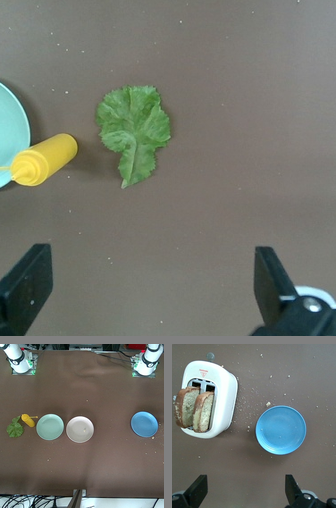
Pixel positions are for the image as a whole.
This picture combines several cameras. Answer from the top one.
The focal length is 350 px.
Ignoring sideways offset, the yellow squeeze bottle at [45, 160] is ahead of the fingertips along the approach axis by 27.9cm.
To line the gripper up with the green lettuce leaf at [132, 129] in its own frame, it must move 1.3cm up.
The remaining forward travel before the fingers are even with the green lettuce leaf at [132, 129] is 40.0cm.
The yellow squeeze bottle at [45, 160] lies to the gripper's left.
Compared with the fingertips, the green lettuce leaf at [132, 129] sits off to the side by 6.1cm left.
